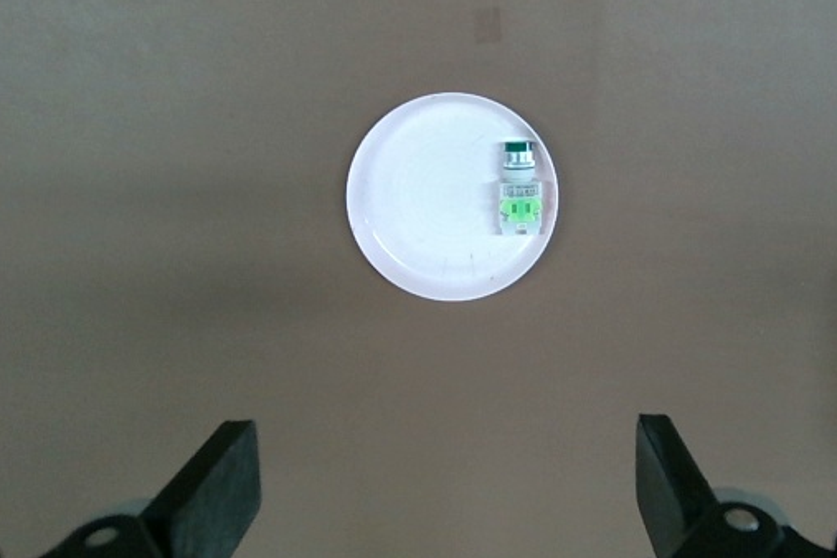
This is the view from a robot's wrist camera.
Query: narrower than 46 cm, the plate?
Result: yes
